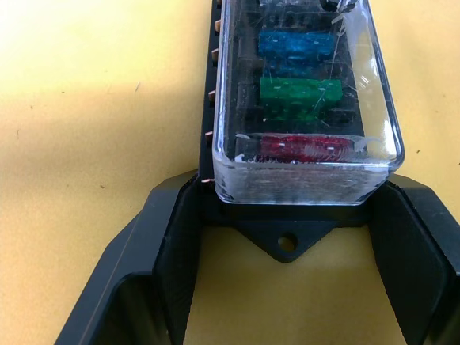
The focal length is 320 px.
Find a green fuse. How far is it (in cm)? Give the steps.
Location: (287, 99)
Opposite edges: (260, 98), (338, 100)
Apparent span = sqrt((338 - 260)^2 + (100 - 98)^2) = 78 px
Actual span ≈ 1.9 cm
Distance = focal length * actual span / apparent span = 320 * 1.9 / 78 = 7.8 cm
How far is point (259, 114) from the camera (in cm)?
7.4
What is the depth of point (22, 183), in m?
0.095
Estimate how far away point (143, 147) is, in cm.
10.3
